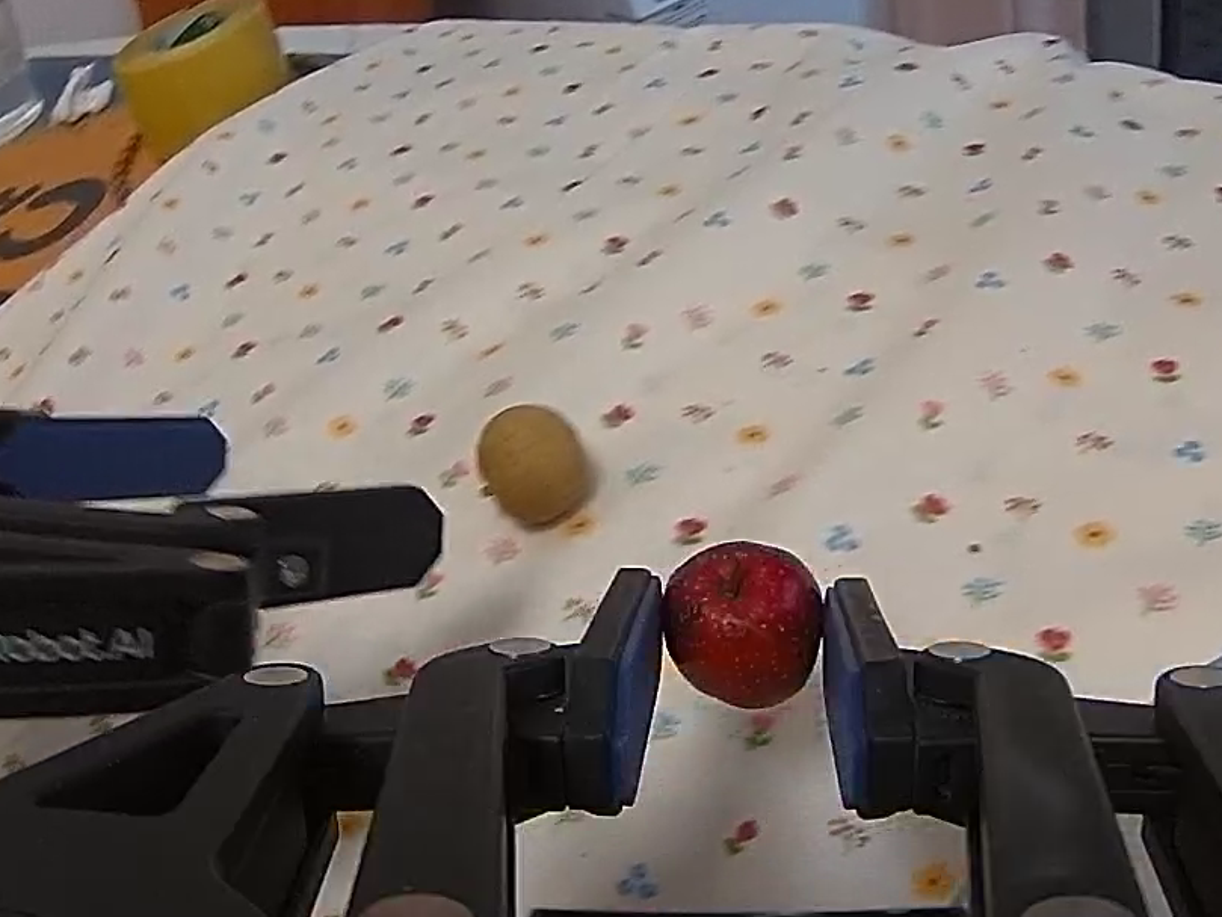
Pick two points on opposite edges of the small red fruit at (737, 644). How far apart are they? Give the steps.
Real span ~ 2.0 cm
Opposite edges: (728, 704), (754, 543)
Span in pixels = sqrt((754 - 728)**2 + (704 - 543)**2) = 163 px
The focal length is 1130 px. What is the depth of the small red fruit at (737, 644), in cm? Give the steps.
Distance = focal length * real span / span in pixels = 1130 * 2.0 / 163 = 13.9 cm
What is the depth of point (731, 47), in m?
0.446
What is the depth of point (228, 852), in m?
0.062
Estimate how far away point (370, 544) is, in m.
0.175
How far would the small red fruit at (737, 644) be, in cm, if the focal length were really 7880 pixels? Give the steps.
Distance = focal length * real span / span in pixels = 7880 * 2.0 / 163 = 96.7 cm
